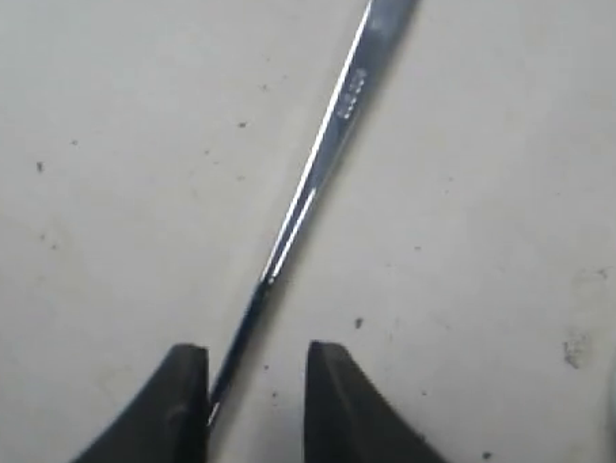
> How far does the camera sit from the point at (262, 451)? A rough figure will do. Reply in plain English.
The distance between the lens and the point at (262, 451) is 168 millimetres.
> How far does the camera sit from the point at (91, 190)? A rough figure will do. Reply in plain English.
The distance between the lens and the point at (91, 190) is 150 millimetres.
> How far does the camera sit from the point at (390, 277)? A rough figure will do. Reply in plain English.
The distance between the lens and the point at (390, 277) is 172 millimetres.
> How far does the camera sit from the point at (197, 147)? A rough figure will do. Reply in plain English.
The distance between the lens and the point at (197, 147) is 155 millimetres.
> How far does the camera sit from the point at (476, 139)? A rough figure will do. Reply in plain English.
The distance between the lens and the point at (476, 139) is 173 millimetres.
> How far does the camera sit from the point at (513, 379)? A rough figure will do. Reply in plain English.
The distance between the lens and the point at (513, 379) is 184 millimetres.
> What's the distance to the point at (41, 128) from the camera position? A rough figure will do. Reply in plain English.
From the lens, the point at (41, 128) is about 146 millimetres away.
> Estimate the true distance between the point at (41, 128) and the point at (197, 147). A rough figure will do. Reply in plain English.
The point at (41, 128) and the point at (197, 147) sit about 35 millimetres from each other.
